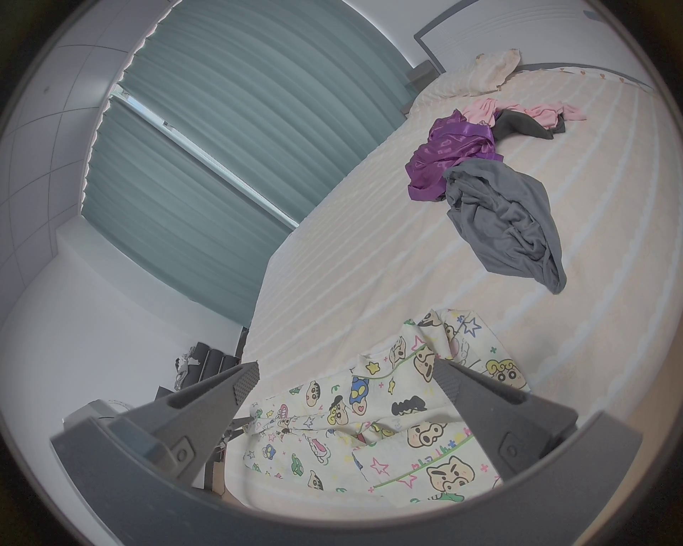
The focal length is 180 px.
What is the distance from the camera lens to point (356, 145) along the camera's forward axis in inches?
53.26

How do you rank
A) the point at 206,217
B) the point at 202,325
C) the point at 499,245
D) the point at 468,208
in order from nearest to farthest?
the point at 499,245 < the point at 468,208 < the point at 206,217 < the point at 202,325

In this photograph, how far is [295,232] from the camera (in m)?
1.289

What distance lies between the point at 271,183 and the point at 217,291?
1.410m

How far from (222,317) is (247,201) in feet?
5.118

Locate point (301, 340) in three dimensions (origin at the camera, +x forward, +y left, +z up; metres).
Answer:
(0.477, 0.109, -0.181)

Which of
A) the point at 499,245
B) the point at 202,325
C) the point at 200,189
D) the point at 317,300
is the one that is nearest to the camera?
the point at 499,245

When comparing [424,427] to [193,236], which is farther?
[193,236]

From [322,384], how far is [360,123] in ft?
5.671

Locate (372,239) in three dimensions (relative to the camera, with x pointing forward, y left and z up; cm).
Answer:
(49.7, -8.5, 9.3)

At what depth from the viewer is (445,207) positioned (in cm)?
35.4

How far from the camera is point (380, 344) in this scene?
0.299 metres

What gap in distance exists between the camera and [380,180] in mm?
693

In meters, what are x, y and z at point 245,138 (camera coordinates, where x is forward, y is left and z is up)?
(1.153, 0.761, 1.070)

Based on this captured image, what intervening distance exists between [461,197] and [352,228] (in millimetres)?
394

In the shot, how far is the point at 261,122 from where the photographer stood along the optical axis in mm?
1111

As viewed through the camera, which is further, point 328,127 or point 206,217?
point 206,217

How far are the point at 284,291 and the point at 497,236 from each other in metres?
0.756

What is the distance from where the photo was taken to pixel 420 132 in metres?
0.686

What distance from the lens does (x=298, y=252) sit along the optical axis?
947mm

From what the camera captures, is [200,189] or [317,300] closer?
[317,300]

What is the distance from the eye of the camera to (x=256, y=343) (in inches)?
27.69

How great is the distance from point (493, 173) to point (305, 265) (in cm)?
69.0
